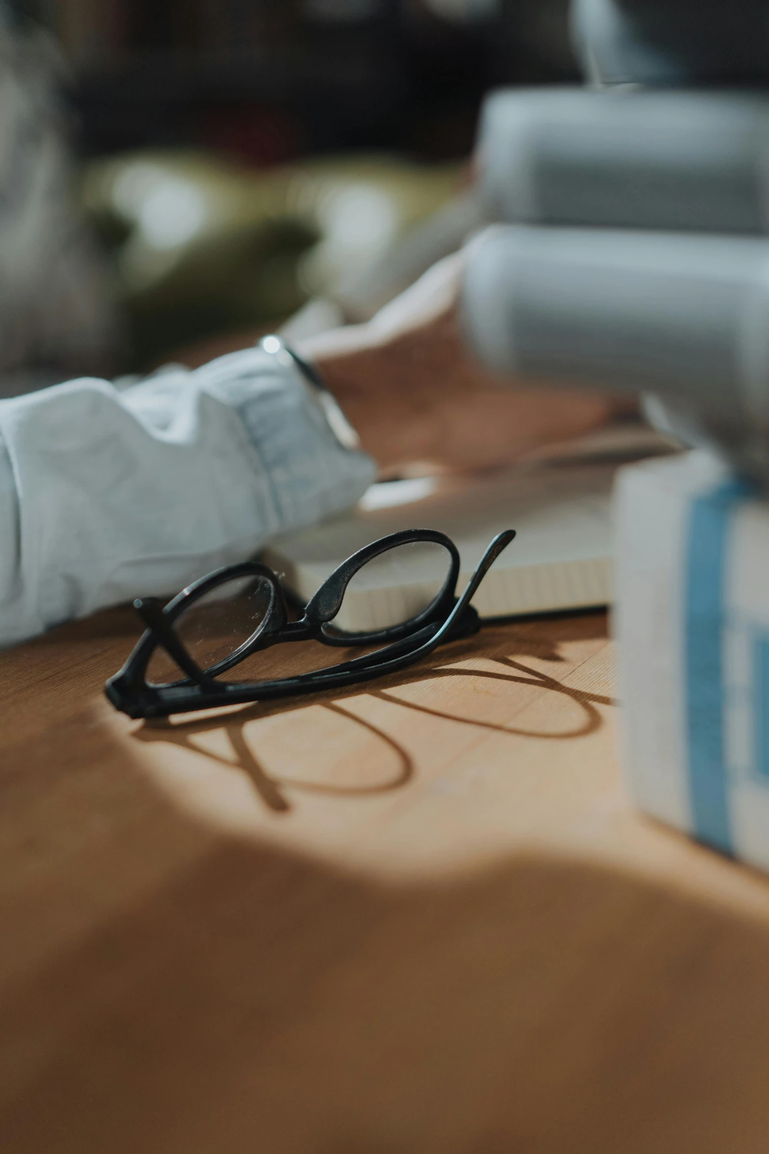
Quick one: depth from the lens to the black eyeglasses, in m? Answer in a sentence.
In camera coordinates, the black eyeglasses have a depth of 0.572 m.
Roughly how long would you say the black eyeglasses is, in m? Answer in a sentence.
The estimate for the length of the black eyeglasses is 0.147 m.
